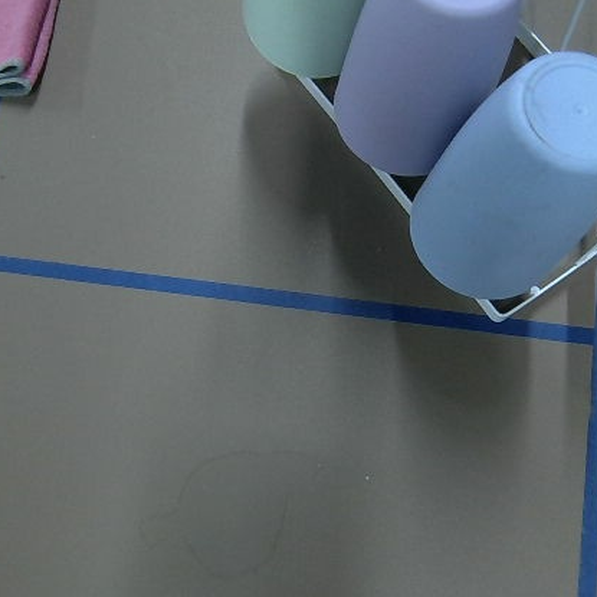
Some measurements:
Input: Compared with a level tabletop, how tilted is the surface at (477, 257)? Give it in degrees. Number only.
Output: 71
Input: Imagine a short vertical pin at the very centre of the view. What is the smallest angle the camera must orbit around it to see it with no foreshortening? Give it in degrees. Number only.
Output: 75
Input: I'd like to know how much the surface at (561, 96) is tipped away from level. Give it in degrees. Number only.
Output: 1
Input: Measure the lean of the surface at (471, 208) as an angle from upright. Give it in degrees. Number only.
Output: 21
